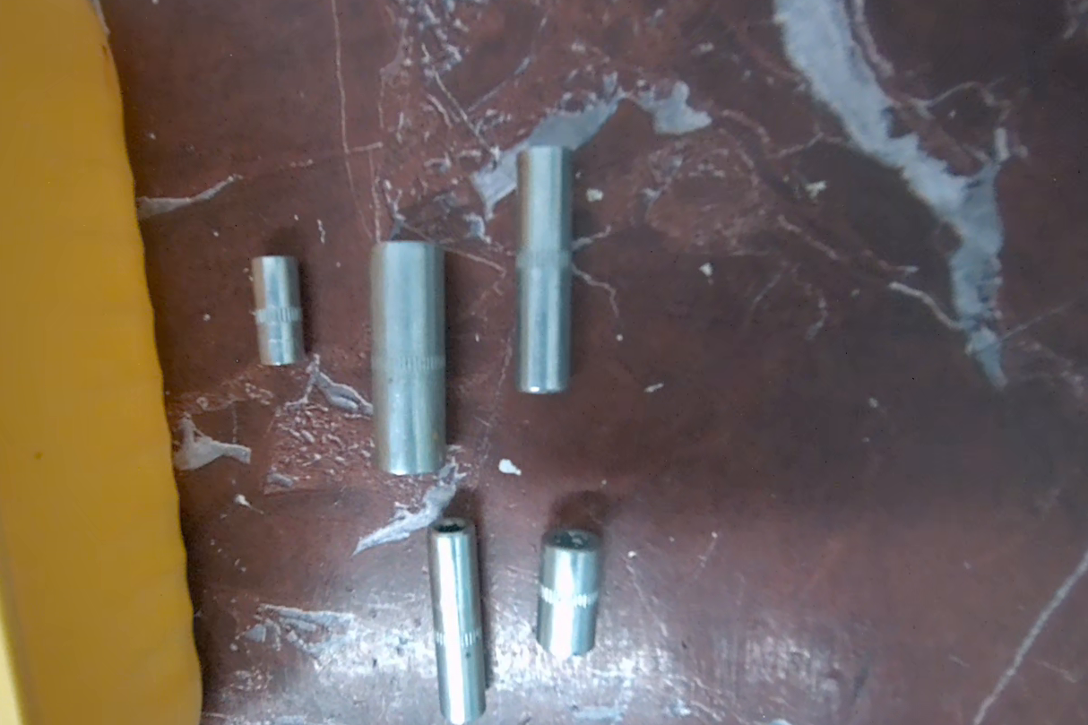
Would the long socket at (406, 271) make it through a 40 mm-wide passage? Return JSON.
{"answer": true}
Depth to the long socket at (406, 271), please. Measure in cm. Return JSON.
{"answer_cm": 13.0}
